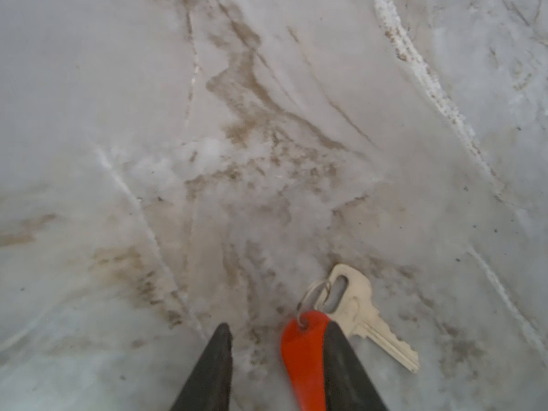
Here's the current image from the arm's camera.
How close are the fingertips to the key, distance-wise in cm?
4 centimeters.
How close are the fingertips to the red tag, distance-wise in cm?
2 centimeters.
